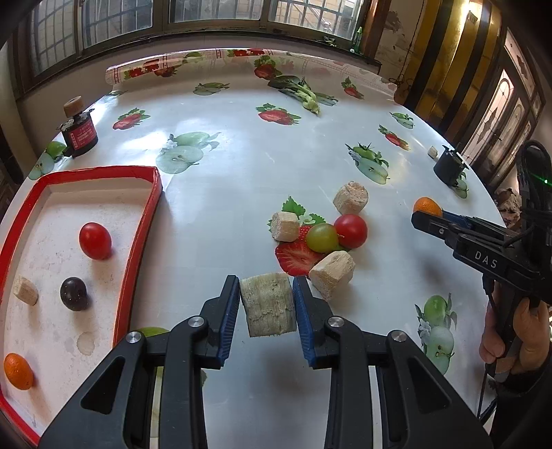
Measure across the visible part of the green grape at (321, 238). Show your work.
True size ≈ 2.8 cm
Edges: (306, 244), (337, 234)
Size in the image = √((337 − 306)² + (244 − 234)²) = 33 px
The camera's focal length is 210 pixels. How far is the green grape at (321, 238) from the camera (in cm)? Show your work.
Distance from the camera = focal length × true size ÷ size in the image = 210 × 2.8 ÷ 33 = 17.8 cm
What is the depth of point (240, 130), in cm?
28.6
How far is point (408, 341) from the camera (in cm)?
5.9
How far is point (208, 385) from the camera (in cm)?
11.1
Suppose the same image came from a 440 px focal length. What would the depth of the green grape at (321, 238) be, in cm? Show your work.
Distance from the camera = focal length × true size ÷ size in the image = 440 × 2.8 ÷ 33 = 37.3 cm
